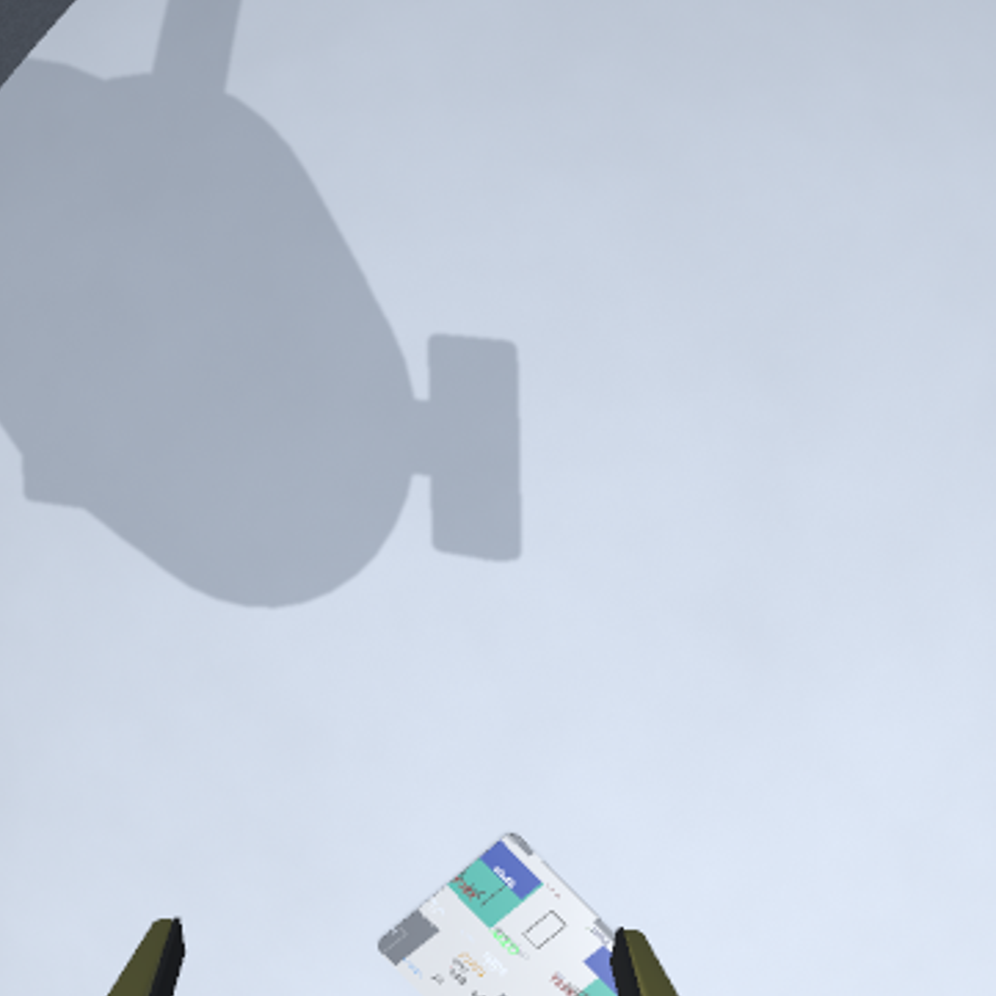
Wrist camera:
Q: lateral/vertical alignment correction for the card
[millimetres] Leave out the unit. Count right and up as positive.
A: (+33, -98)
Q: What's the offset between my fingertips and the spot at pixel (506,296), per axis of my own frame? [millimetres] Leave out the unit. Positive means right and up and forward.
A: (+28, +81, +157)
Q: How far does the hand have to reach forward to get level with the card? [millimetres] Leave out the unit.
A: 85
